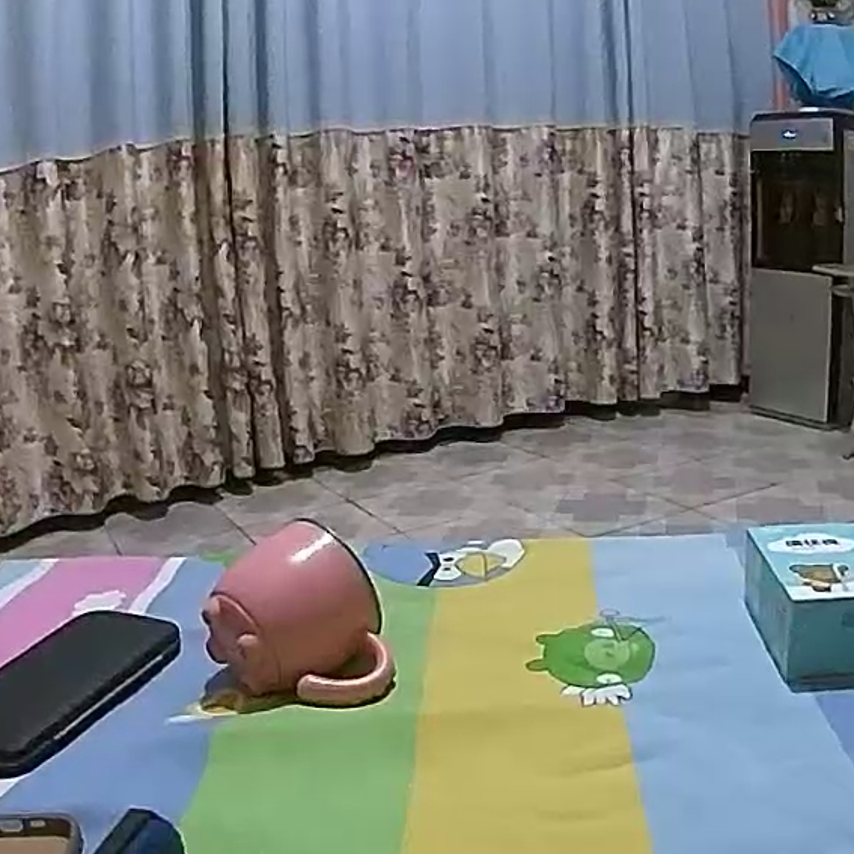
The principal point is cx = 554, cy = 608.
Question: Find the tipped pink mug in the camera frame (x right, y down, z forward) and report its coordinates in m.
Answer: -0.128, 0.030, 0.445

